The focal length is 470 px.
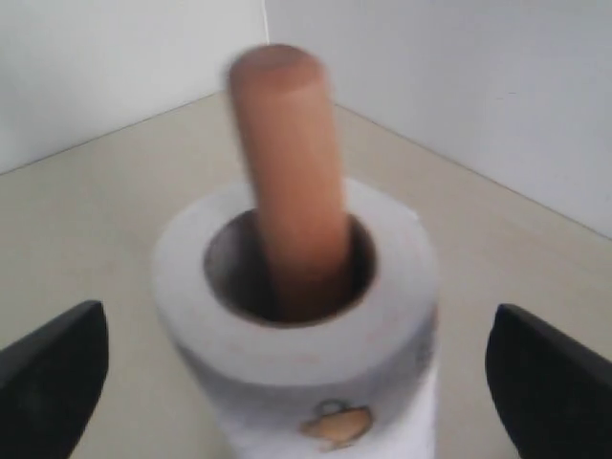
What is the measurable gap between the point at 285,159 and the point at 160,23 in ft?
2.289

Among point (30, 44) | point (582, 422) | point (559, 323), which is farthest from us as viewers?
point (30, 44)

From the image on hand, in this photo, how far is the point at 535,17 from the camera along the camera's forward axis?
0.444m

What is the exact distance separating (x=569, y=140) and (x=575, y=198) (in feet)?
0.220

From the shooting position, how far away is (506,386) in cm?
11.2

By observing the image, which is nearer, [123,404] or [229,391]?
[229,391]

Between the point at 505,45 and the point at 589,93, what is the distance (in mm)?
94

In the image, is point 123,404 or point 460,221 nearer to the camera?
point 123,404

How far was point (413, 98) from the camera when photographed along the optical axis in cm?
61.9

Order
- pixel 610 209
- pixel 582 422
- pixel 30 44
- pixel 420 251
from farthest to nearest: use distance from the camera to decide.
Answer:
pixel 30 44, pixel 610 209, pixel 420 251, pixel 582 422

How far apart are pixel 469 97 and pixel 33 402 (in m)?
0.546

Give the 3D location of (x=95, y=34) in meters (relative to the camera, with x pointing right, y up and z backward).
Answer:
(-0.293, 0.244, -0.665)

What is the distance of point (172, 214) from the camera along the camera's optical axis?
577mm

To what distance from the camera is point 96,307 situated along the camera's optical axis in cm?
11.2

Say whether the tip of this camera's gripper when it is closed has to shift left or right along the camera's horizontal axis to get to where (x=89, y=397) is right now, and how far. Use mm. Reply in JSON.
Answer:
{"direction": "left", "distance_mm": 49}

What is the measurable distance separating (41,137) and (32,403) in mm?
704

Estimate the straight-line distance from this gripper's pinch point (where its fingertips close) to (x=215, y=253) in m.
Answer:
0.032

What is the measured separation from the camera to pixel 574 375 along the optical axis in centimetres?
8.9

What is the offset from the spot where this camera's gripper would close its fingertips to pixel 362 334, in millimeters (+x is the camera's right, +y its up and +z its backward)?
(13, 6, 22)

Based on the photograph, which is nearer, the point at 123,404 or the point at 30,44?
the point at 123,404

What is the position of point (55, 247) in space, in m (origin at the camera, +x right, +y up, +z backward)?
(-0.285, -0.043, -0.546)

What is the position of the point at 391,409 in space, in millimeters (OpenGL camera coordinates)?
(19, -44, -105)

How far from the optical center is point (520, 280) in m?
0.459

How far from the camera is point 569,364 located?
0.297 ft

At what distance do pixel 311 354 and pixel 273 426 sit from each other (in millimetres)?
19

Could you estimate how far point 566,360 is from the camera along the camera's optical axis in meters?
0.091

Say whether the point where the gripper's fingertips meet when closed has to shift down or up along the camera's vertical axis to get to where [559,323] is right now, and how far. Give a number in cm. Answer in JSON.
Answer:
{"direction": "down", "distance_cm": 6.9}
